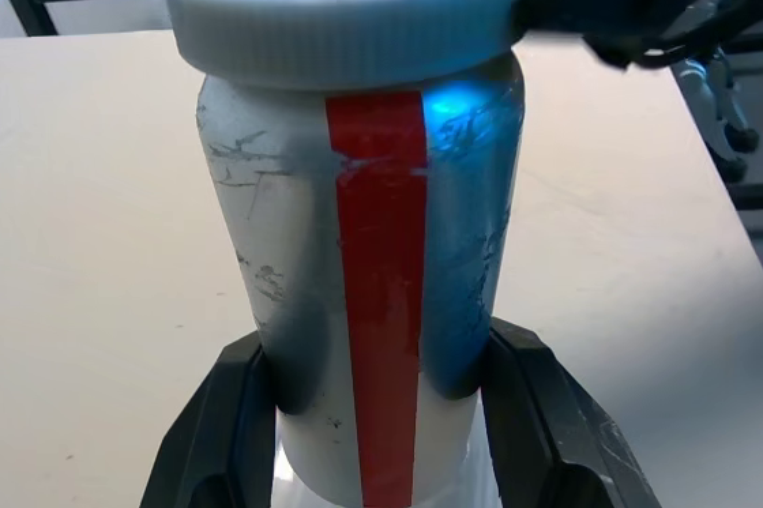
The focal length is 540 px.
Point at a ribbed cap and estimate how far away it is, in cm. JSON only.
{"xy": [314, 41], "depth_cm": 6.1}
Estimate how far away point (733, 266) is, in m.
0.276
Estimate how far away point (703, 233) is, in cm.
29.5
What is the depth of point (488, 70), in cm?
7.0
